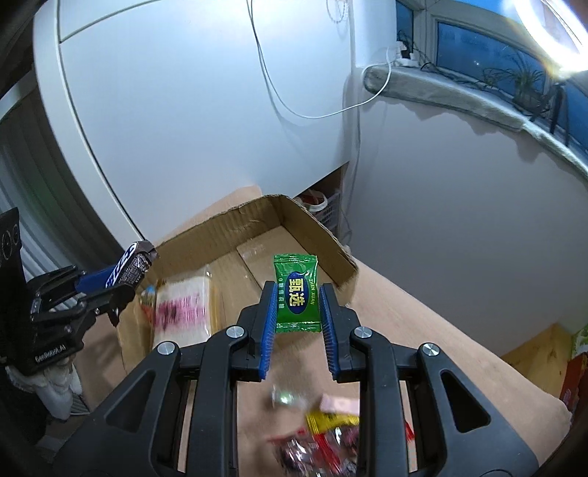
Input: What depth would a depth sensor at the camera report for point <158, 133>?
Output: 10.8 inches
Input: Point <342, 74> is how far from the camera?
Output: 18.9 inches
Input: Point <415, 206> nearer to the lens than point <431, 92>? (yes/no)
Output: no
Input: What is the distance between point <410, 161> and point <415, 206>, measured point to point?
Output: 5.5 inches
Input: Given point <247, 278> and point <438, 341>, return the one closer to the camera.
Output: point <438, 341>
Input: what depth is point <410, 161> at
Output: 21.6 inches
